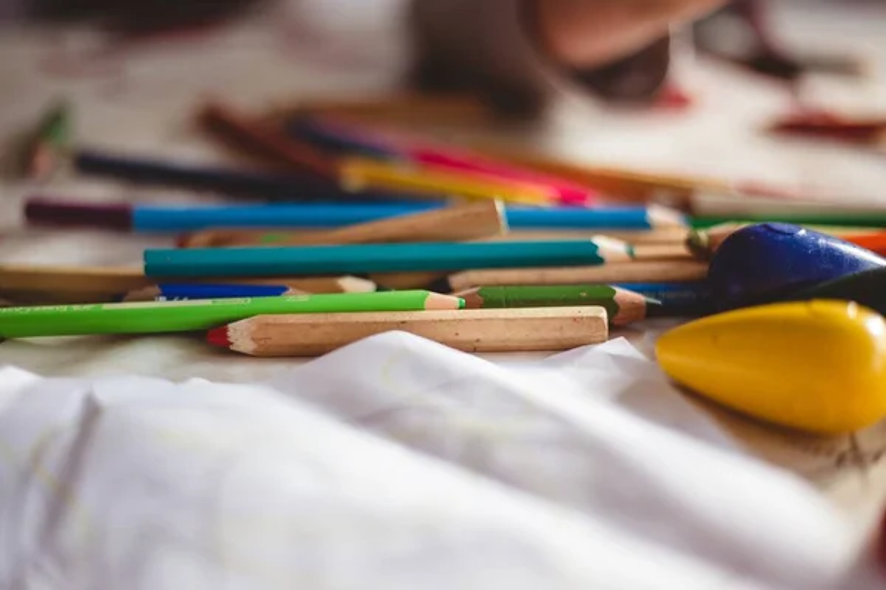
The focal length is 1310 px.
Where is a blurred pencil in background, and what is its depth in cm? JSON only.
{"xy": [49, 142], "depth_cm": 39.5}
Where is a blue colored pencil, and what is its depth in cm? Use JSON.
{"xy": [327, 216], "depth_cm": 33.6}
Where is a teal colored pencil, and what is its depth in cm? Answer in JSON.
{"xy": [380, 257], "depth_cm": 30.4}
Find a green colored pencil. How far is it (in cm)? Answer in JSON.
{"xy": [564, 298], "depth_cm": 28.9}
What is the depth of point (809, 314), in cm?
25.4
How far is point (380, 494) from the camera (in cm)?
24.5
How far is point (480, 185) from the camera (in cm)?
37.0
